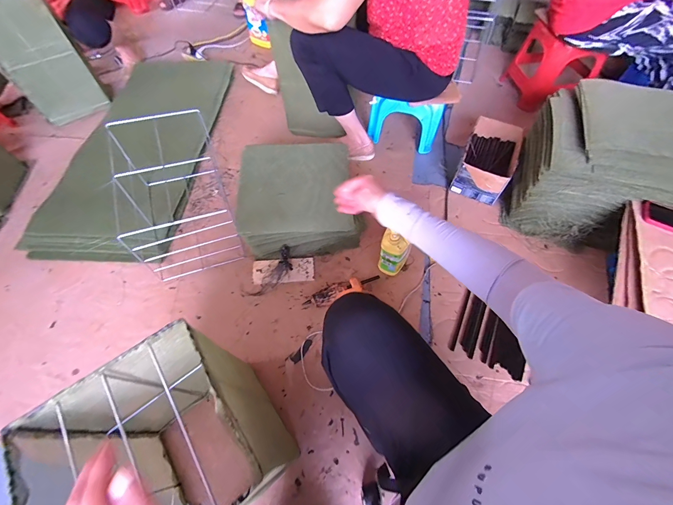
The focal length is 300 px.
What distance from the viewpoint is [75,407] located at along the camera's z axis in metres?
0.514

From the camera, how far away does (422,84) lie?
3.302ft

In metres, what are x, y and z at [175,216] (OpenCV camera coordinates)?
(-0.590, -0.134, 1.115)

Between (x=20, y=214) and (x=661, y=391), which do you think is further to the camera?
(x=20, y=214)

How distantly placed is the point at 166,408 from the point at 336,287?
54.0 cm

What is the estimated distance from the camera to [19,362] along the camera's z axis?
2.883 feet

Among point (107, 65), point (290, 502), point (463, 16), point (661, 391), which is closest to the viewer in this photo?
point (661, 391)

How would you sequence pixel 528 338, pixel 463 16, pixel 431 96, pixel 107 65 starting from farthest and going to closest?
pixel 107 65 > pixel 431 96 > pixel 463 16 > pixel 528 338

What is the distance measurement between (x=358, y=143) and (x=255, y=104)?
58.7 centimetres

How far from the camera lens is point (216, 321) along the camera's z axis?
36.16 inches

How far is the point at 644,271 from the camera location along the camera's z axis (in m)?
0.721

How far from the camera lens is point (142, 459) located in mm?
681

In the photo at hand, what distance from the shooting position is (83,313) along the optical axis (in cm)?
94.0

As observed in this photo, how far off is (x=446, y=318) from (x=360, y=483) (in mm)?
480

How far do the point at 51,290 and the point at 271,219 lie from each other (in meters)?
0.769

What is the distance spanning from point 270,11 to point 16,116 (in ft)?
4.594

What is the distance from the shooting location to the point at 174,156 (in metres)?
1.123

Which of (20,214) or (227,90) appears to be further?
(227,90)

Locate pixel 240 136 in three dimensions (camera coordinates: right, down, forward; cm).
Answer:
(-42.1, -50.9, 133.5)

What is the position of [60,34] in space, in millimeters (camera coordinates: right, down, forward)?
(-1088, -860, 1198)

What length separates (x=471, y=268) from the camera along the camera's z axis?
462mm

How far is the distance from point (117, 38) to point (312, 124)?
1.189 meters

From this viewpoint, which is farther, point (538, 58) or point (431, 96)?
point (538, 58)
